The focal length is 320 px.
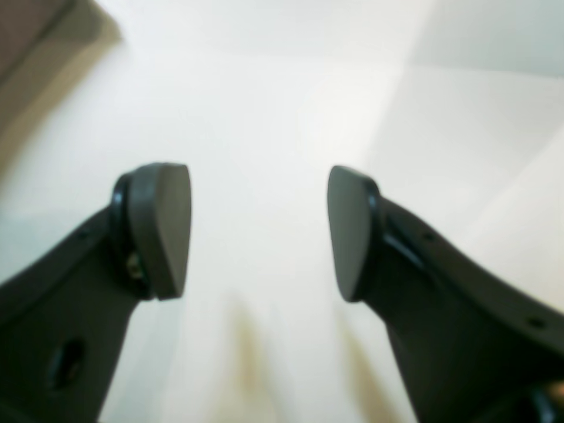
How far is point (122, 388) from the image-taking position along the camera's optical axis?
166 millimetres

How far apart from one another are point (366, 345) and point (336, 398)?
0.038 metres

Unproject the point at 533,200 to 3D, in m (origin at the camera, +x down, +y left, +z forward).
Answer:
(-0.009, -0.198, 0.269)

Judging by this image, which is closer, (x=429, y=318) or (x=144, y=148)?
(x=429, y=318)

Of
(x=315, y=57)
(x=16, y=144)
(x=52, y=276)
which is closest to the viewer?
(x=52, y=276)

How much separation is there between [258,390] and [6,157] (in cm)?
18.8

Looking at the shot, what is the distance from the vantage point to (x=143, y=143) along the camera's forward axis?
0.174m

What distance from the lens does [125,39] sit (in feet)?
0.569

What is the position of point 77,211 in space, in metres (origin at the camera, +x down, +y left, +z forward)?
(0.000, 0.108, 0.163)

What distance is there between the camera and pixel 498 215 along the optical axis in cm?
25.6

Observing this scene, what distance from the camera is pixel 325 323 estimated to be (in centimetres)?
20.7

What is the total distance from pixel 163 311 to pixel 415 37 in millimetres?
249

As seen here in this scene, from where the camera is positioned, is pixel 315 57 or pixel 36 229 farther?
pixel 315 57

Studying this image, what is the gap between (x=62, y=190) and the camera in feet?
0.527

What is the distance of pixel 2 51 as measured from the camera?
15.2 centimetres

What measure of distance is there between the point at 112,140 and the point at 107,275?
0.120 metres

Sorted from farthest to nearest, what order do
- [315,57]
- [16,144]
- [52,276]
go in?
[315,57] > [16,144] > [52,276]

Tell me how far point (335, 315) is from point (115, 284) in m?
0.159

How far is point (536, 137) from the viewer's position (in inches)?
10.73

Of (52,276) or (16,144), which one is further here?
(16,144)

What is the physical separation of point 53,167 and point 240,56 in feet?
0.404

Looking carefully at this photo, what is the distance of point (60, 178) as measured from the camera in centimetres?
16.0

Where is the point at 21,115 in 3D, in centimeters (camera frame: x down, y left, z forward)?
(-5.0, 13.4, 15.5)
